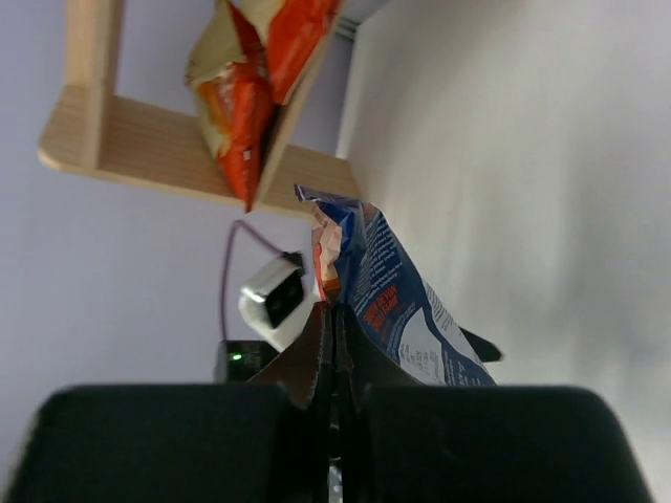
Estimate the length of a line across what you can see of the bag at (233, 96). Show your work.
Real size: about 23.0 cm
Endpoints: (210, 20), (259, 179)
Size in the image = sqrt((259 - 210)^2 + (179 - 20)^2) = 166 px
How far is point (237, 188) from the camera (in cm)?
56.9
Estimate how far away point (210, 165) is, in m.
0.61
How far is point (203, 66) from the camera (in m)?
0.56
